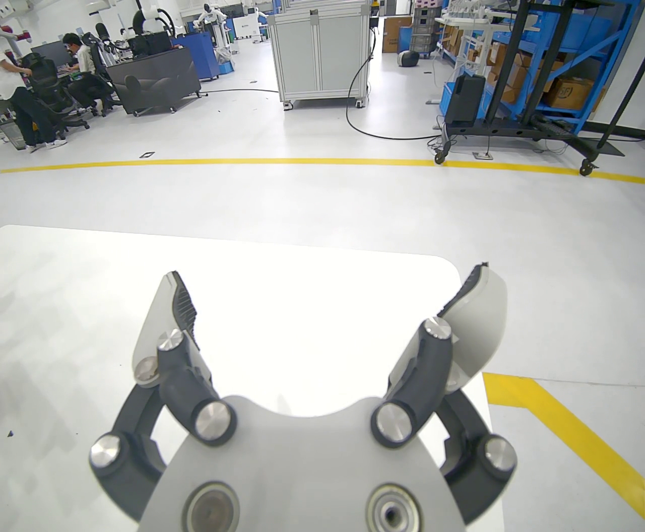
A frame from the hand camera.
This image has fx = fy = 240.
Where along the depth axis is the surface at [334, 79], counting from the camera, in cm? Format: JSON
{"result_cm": 235.1}
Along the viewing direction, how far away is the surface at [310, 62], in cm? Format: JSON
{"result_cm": 227.8}
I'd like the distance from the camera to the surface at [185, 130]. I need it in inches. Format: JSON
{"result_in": 97.5}
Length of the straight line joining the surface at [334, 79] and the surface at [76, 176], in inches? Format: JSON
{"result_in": 101.4}
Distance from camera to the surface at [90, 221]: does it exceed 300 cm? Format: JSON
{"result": false}
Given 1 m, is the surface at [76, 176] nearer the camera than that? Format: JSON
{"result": false}
